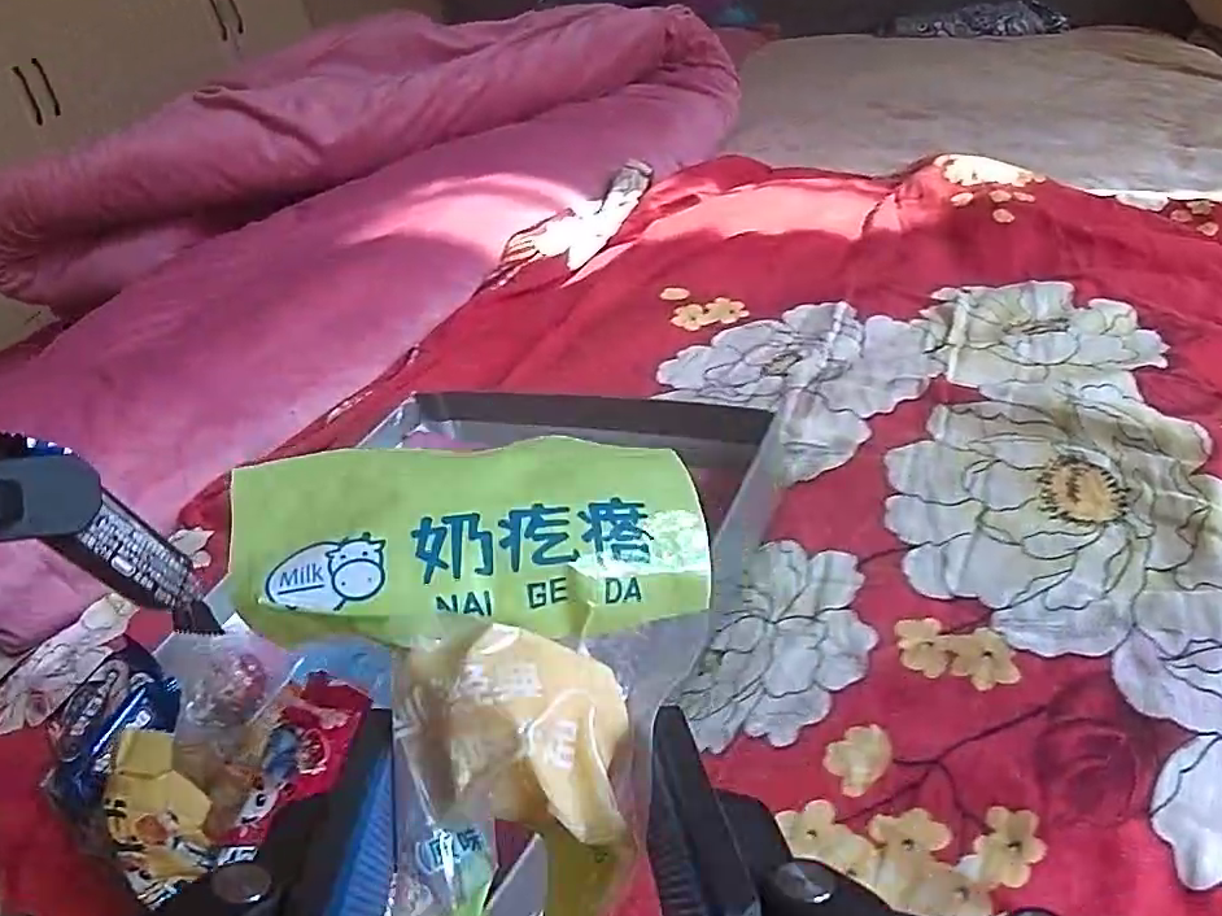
- the green header long side: 7.7 cm
- the red floral bedspread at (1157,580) camera range: 21.2 cm
- camera range to the green header: 12.3 cm
